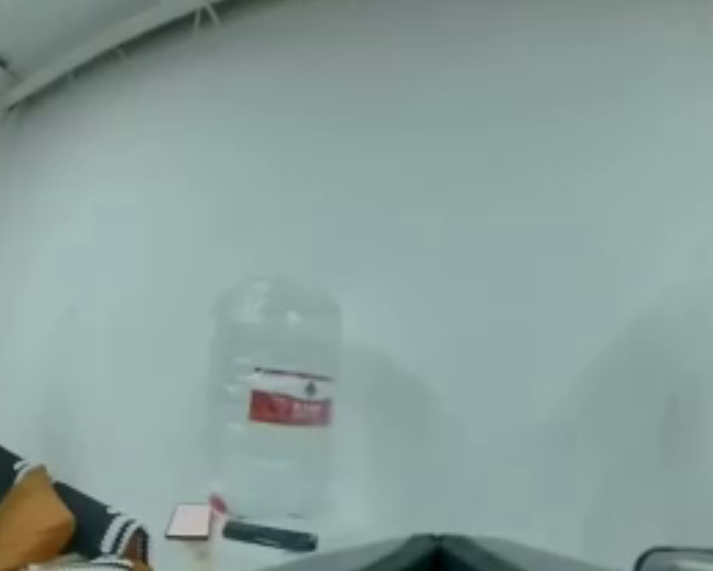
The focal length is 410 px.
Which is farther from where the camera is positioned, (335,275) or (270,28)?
(270,28)

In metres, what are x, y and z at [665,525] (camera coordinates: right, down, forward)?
(0.605, 0.481, 0.599)

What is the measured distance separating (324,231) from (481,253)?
0.439 meters

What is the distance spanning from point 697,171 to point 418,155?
725mm

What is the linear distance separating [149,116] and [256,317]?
58.09 inches

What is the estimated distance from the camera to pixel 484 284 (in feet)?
3.022

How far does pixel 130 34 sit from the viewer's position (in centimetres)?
191.5

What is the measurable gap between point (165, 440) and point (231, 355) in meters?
0.628

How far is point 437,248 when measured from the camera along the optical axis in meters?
0.999

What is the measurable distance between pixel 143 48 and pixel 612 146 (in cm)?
232.8

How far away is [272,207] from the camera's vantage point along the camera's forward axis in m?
1.273

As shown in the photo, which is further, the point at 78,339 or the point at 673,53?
the point at 78,339

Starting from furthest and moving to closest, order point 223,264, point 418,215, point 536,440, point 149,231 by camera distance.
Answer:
1. point 149,231
2. point 223,264
3. point 418,215
4. point 536,440

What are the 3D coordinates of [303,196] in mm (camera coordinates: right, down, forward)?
(-159, -262, 1235)

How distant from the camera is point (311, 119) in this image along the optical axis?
1.329 meters

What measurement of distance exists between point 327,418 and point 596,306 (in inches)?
24.52

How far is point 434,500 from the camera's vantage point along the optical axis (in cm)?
81.5

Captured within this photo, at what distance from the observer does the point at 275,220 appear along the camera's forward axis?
4.098 feet

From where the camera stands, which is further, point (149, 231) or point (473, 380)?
point (149, 231)

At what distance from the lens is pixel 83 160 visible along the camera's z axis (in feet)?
6.348

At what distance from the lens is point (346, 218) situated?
3.742 feet

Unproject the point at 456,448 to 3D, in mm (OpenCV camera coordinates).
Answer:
(210, 355, 833)

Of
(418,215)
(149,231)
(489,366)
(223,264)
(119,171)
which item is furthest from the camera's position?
(119,171)
